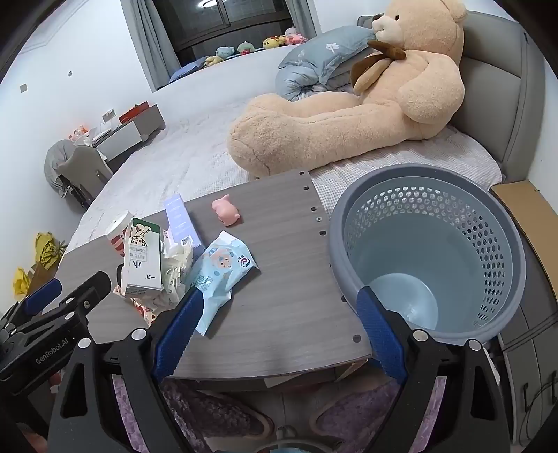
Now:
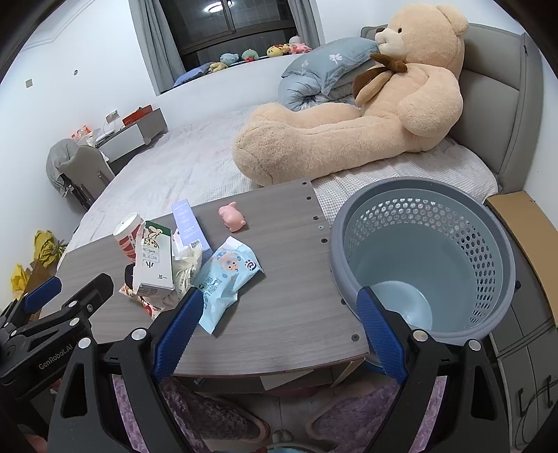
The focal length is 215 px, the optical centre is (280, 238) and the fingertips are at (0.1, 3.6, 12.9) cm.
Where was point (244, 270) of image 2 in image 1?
[238, 266]
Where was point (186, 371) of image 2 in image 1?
[181, 373]
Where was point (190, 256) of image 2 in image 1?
[180, 254]
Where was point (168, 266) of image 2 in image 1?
[157, 265]
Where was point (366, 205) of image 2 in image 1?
[367, 194]
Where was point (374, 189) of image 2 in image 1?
[375, 177]
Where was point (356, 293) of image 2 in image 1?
[356, 290]
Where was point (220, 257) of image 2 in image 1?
[212, 253]
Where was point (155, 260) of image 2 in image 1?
[143, 259]
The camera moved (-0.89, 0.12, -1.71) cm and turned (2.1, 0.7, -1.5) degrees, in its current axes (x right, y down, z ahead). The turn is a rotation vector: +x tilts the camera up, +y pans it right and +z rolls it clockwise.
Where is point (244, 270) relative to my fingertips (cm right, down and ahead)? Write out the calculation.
In image 1: (238, 266)
Lens distortion: too large to triangulate
Estimated depth ≈ 24.5 cm
Right of the camera = (x - centre x) × depth / focal length = (244 - 280) × 24.5 / 215 = -4.1 cm
Down from the camera = (y - centre y) × depth / focal length = (270 - 238) × 24.5 / 215 = 3.6 cm
From the fingertips = (right, down, depth) - fingertips = (-4.1, 3.6, 24.5) - (0.1, 3.6, 12.9) = (-4.2, 0.0, 11.6) cm
Between the fingers? no
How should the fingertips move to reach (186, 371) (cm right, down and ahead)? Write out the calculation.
In image 1: (181, 373)
Lens distortion: too large to triangulate
Estimated depth ≈ 18.7 cm
Right of the camera ≈ -10.4 cm
Down from the camera ≈ 14.7 cm
From the fingertips = (right, down, depth) - fingertips = (-10.4, 14.7, 18.7) - (0.1, 3.6, 12.9) = (-10.5, 11.1, 5.8) cm
Between the fingers? no
